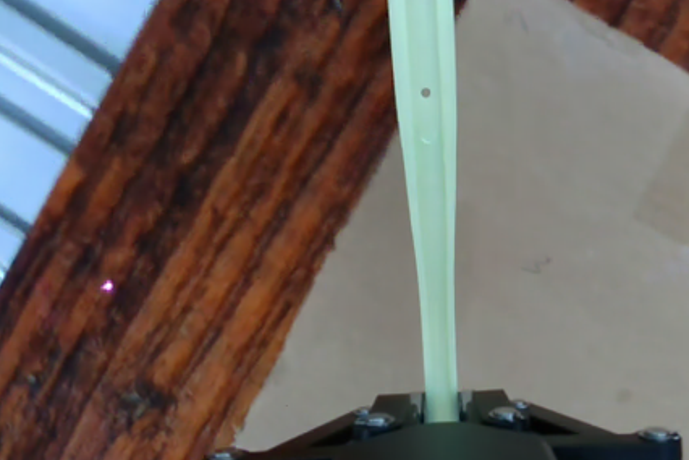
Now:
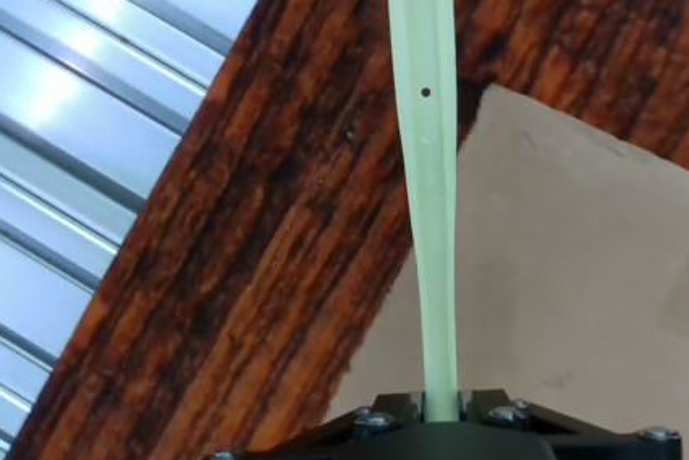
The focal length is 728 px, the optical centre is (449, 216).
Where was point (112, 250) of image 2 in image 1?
[86, 112]
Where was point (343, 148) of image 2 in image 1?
[331, 16]
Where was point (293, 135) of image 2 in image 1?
out of view
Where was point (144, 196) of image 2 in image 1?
[119, 56]
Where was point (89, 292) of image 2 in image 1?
[63, 155]
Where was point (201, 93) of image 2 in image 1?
out of view
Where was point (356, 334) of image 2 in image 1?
[341, 213]
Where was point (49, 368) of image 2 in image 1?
[22, 234]
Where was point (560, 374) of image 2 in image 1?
[537, 257]
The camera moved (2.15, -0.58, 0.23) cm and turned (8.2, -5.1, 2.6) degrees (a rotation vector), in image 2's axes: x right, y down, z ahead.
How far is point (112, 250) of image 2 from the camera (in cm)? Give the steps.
Same point in image 1: (86, 112)
Lens distortion: small
Without the rotation = (86, 112) rotated by (-8.2, 5.1, -2.6) degrees = (165, 233)
Disparity in x = 165 − 112 = 53 px
Pixels from centre = 165 − 449 = -284 px
Depth = (focal length × move right − pixels from centre × move ahead) ÷ disparity = (728 × 2.15 − (-284) × 0.23) ÷ 53 = (1565.2 − (-65.32)) ÷ 53 = 1630.52 ÷ 53 = 30.8 cm
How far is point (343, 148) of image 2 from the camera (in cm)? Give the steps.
Same point in image 1: (331, 16)
Lens distortion: small
Without the rotation = (331, 16) rotated by (-8.2, 5.1, -2.6) degrees = (393, 130)
Disparity in x = 393 − 343 = 50 px
Pixels from centre = 393 − 449 = -56 px
Depth = (focal length × move right − pixels from centre × move ahead) ÷ disparity = (728 × 2.15 − (-56) × 0.23) ÷ 50 = (1565.2 − (-12.88)) ÷ 50 = 1578.08 ÷ 50 = 31.6 cm
